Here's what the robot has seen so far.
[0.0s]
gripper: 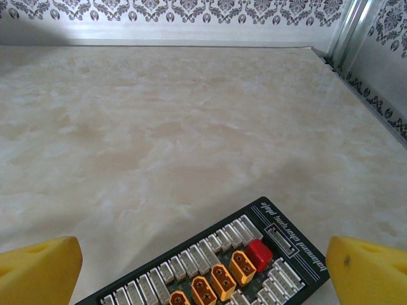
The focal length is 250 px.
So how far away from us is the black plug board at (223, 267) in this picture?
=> approx. 143 mm
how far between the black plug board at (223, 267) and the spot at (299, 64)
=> approx. 369 mm
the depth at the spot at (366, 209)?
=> approx. 211 mm
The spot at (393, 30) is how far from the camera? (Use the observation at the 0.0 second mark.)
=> approx. 378 mm
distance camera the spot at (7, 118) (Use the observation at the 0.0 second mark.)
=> approx. 270 mm
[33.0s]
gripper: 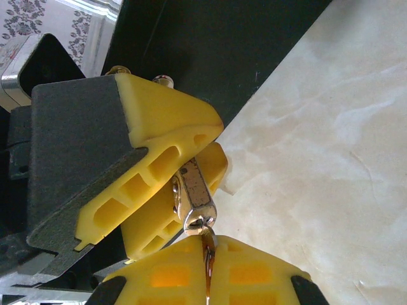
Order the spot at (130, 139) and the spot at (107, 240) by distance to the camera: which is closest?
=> the spot at (130, 139)
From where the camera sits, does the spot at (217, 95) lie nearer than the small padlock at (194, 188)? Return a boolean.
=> false
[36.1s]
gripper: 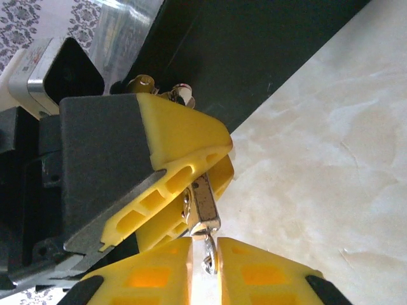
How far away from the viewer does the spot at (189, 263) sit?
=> approx. 75 mm
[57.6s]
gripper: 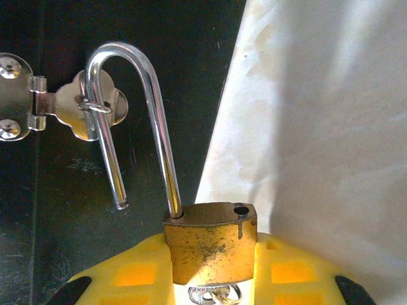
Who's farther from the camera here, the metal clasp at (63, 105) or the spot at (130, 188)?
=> the spot at (130, 188)
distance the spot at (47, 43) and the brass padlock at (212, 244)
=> approx. 85 mm
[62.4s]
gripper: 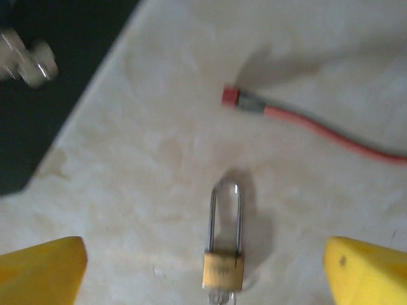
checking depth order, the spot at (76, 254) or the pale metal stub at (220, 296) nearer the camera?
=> the spot at (76, 254)
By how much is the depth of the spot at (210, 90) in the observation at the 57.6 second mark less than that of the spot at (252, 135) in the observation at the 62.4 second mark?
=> 69 mm
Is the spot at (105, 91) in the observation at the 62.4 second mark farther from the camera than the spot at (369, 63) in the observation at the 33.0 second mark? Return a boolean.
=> true
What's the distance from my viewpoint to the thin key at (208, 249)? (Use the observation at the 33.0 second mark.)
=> approx. 79 mm
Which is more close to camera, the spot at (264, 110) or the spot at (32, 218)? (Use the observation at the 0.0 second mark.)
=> the spot at (32, 218)
